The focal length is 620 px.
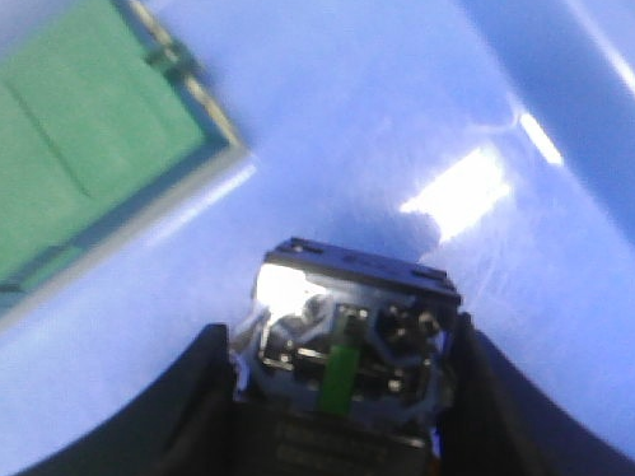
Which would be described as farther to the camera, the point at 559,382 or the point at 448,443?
the point at 559,382

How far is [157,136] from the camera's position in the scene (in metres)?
0.15

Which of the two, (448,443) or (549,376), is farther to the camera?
(549,376)

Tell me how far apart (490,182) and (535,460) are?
0.10m

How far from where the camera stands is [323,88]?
0.17 metres

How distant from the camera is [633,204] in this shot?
15.1cm

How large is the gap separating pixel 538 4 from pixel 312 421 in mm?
107

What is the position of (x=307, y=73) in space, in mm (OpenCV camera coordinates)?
(-3, -45, 172)

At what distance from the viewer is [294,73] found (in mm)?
172

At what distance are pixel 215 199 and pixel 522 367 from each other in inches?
3.73

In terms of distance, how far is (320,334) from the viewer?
107 millimetres

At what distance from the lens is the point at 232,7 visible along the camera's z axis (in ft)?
0.57

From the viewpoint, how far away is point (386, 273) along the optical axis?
11.2 cm

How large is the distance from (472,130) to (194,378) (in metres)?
0.10

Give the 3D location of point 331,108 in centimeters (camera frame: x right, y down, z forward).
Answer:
(0.4, -3.6, 17.2)

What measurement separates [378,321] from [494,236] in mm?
71

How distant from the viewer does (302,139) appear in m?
0.17

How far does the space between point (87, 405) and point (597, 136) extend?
6.05 inches

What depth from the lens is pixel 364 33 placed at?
17.0 cm

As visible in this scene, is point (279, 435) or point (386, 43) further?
point (386, 43)

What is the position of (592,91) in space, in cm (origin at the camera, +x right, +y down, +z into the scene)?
(6.4, -3.4, 14.4)
